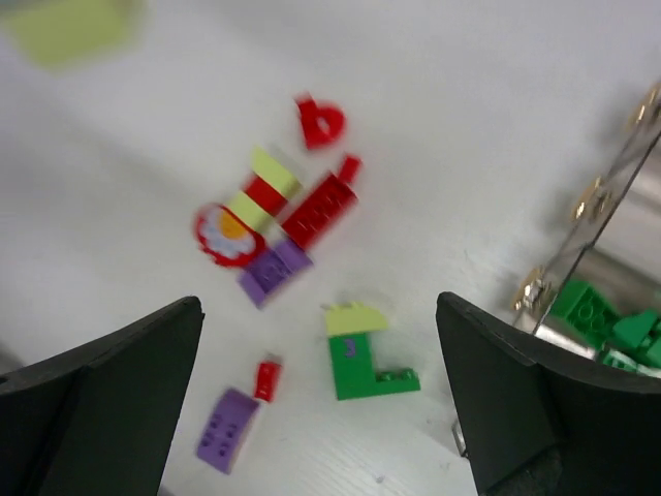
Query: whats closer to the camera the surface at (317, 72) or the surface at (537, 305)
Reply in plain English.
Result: Between the surface at (317, 72) and the surface at (537, 305), the one that comes first in depth is the surface at (537, 305).
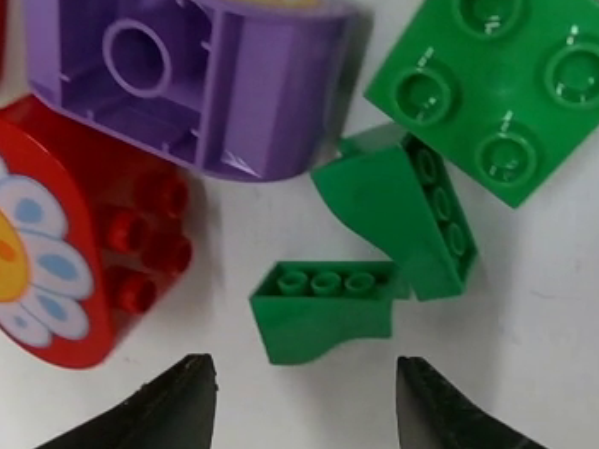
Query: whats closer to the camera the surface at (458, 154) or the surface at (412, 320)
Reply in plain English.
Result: Between the surface at (458, 154) and the surface at (412, 320), the one that comes first in depth is the surface at (458, 154).
